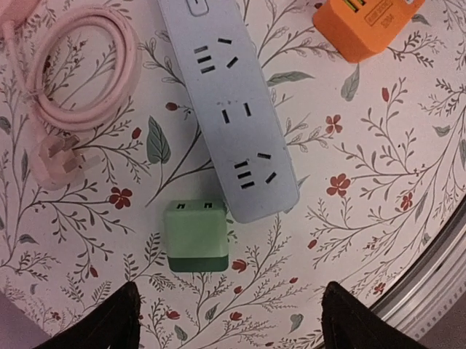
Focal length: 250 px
1. Scanning this photo from top to bottom, which do you reach first, the white power strip near 207,32 or the dark green cube plug near 194,223?
the white power strip
2. Is the orange power strip near 360,27 closer to the left or right edge of the photo?
right
3. If the orange power strip near 360,27 is pushed straight away from the white power strip near 207,32, which way does the orange power strip near 360,27 slide in the image, right or left?
right
